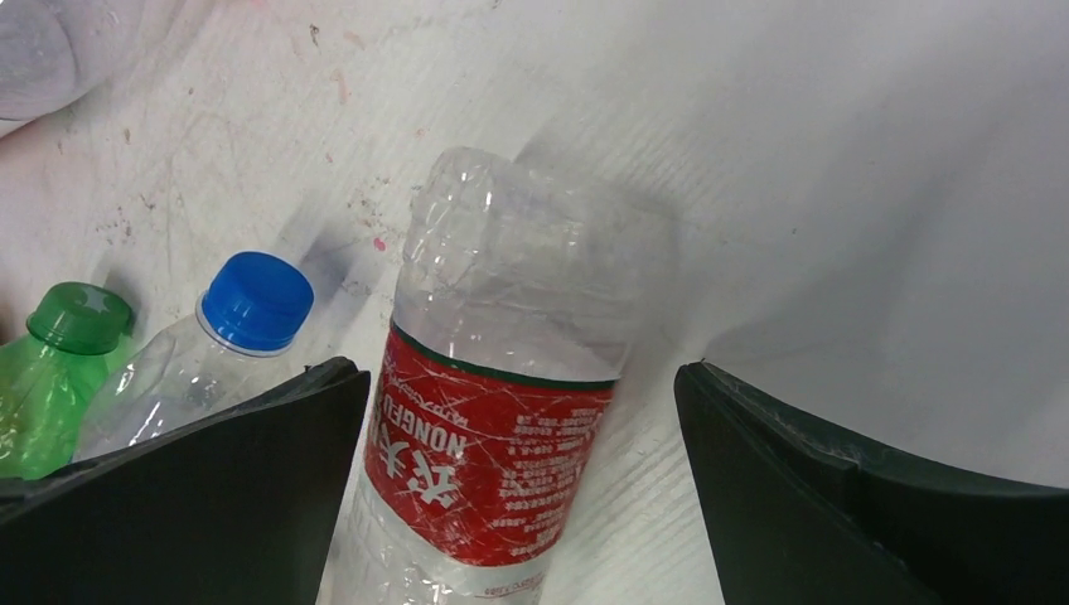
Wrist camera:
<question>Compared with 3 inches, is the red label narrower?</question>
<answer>Yes.</answer>
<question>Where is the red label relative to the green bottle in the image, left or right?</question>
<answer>Right.</answer>
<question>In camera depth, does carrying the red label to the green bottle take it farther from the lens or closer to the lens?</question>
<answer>Farther.</answer>
